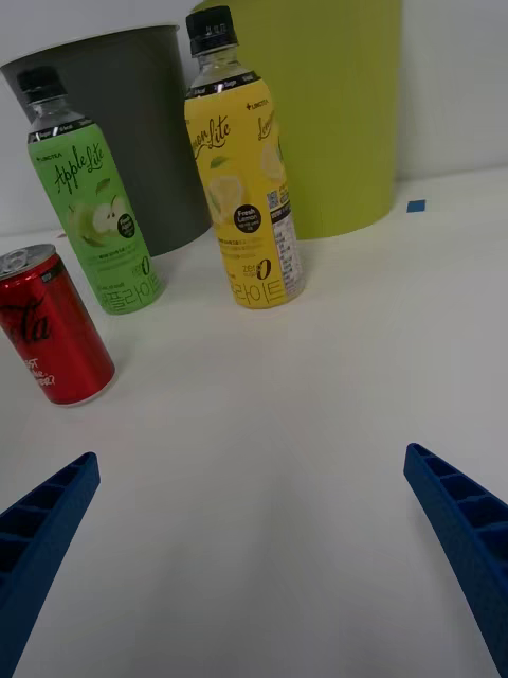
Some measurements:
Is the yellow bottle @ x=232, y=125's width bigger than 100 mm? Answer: no
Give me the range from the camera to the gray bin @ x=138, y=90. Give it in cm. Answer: It's roughly 42.9 cm from the lens.
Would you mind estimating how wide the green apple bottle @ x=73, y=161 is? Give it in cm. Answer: Around 6.1 cm across.
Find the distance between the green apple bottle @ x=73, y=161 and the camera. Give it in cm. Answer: Roughly 32.9 cm from the viewpoint.
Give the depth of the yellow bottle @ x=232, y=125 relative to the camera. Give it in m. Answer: About 0.272 m.
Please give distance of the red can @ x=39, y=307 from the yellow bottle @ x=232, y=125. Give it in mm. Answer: Roughly 171 mm.
